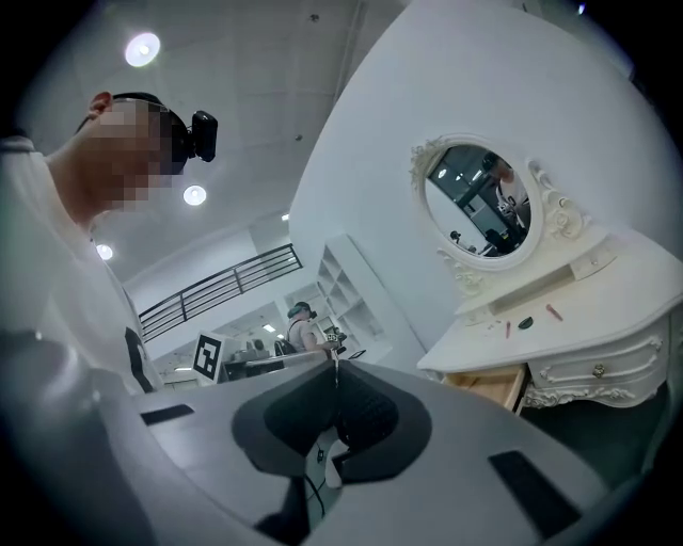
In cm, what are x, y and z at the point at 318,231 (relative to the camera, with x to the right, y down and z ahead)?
(-28.2, -70.9, 227.0)

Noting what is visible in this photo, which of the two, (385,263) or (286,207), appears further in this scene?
(286,207)

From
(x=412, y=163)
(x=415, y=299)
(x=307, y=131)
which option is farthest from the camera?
(x=307, y=131)

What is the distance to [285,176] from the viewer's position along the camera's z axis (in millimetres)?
3937

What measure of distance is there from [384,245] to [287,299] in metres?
2.762

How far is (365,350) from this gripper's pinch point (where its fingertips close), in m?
1.805

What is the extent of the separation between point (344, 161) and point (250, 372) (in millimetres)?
1509

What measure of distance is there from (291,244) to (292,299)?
4.770 ft

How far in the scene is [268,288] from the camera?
3371mm

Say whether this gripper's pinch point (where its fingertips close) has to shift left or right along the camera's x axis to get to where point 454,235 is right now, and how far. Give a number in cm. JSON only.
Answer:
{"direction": "right", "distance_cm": 62.0}

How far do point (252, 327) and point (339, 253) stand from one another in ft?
11.654

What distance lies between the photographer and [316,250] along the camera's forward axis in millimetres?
2611

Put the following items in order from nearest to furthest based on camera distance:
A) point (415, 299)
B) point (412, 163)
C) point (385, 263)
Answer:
point (412, 163) < point (415, 299) < point (385, 263)

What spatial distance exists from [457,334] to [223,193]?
5.068 meters

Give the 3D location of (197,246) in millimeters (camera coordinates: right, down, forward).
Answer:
(-3792, -919, 3502)

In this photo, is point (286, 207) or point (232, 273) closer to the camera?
point (232, 273)

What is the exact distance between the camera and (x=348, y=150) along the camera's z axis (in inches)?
41.91

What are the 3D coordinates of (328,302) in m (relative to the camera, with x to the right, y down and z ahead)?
(-0.136, 0.304, 2.222)

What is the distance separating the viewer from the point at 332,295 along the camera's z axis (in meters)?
2.012

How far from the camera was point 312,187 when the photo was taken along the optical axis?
1.865 metres

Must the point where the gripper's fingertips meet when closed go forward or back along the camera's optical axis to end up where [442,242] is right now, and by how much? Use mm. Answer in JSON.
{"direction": "forward", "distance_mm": 650}

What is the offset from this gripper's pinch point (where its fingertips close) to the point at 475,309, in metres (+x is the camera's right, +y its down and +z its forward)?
(0.643, 0.082, 0.498)

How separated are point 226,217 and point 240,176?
114.7 centimetres

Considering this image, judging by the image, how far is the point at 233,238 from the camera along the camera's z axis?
389.9 centimetres

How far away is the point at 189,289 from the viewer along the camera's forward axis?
2.937m

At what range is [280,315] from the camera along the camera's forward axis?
10.554 feet

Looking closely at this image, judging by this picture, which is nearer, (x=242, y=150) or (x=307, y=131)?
(x=242, y=150)
